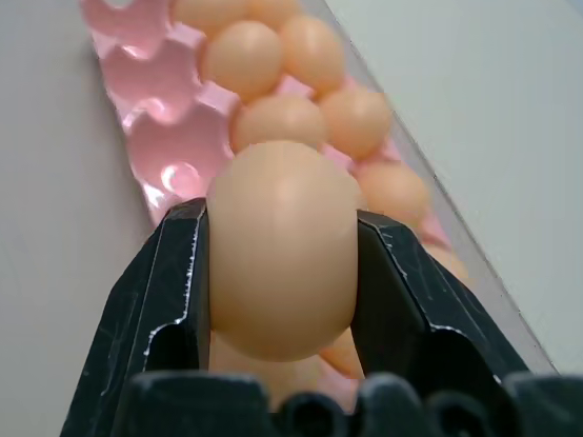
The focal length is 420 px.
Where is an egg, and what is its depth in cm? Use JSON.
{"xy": [281, 247], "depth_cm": 8.0}
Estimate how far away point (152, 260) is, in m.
0.071
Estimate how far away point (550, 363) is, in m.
0.224
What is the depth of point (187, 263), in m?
0.069
